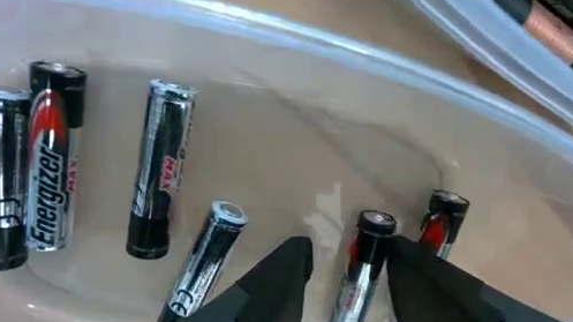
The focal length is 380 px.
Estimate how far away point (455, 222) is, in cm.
9.9
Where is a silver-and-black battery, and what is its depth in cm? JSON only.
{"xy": [376, 222], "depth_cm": 10.1}
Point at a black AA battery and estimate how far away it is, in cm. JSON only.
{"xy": [0, 103], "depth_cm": 8.0}
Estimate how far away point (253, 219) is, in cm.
10.0
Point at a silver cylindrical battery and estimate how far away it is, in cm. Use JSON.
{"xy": [225, 221], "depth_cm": 9.4}
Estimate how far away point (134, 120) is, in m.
0.088
